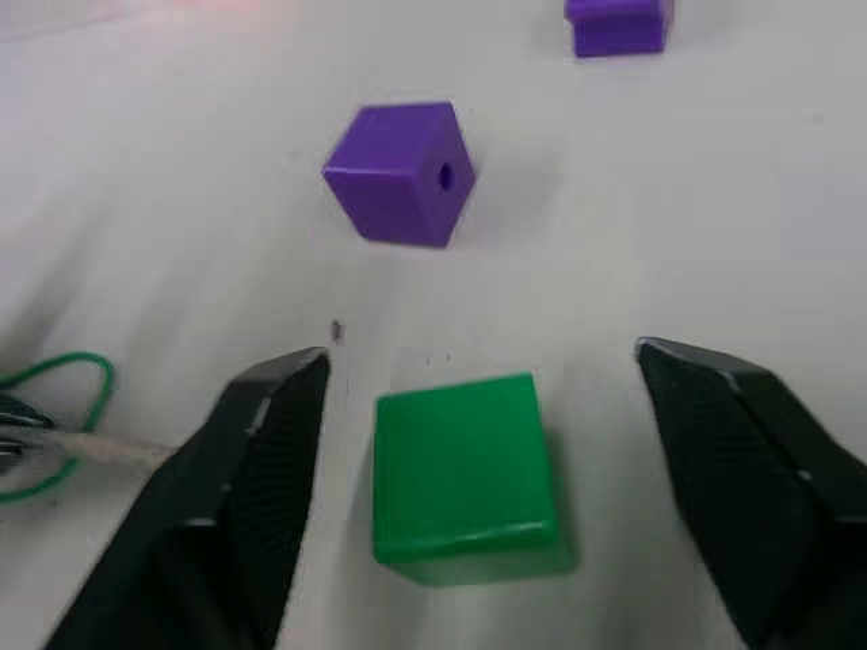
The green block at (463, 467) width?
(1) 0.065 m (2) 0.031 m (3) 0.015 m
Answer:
(2)
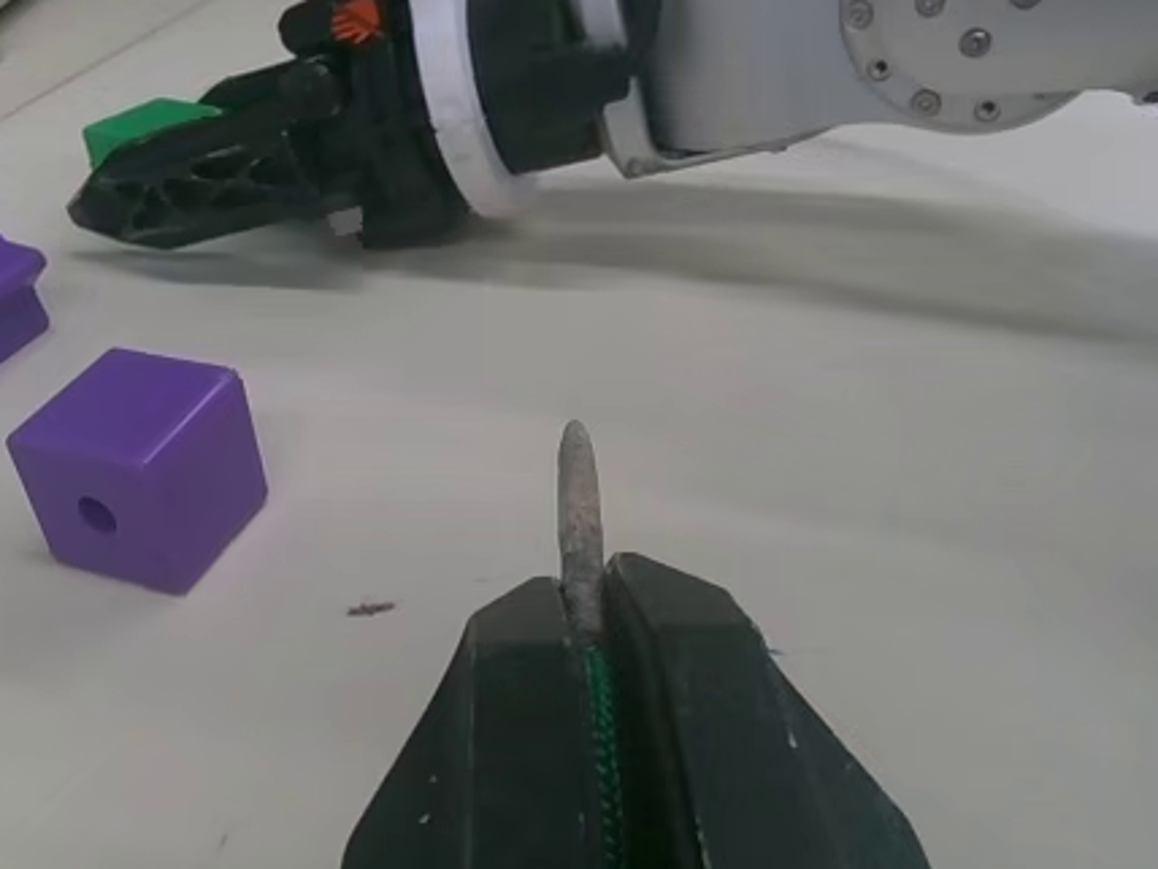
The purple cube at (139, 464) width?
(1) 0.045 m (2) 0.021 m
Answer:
(1)
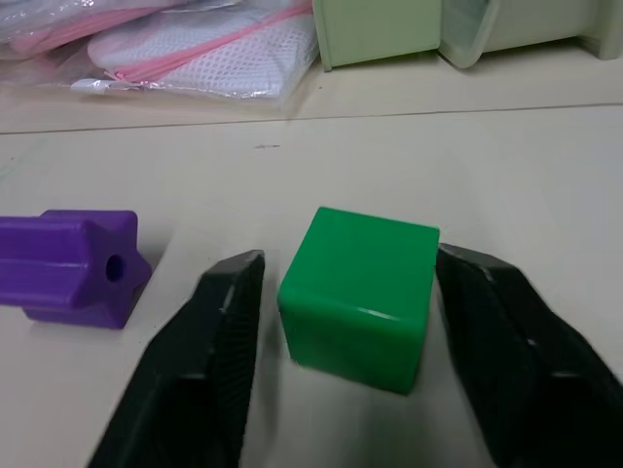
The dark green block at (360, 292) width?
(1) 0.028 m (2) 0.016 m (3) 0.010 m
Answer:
(1)
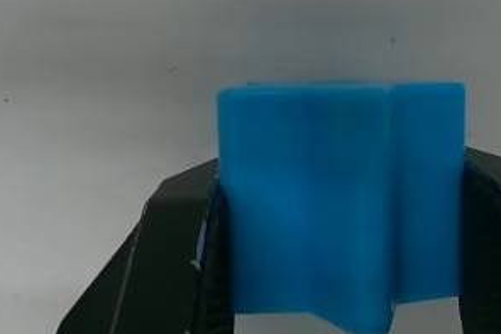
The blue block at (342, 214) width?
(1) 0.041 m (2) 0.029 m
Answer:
(2)
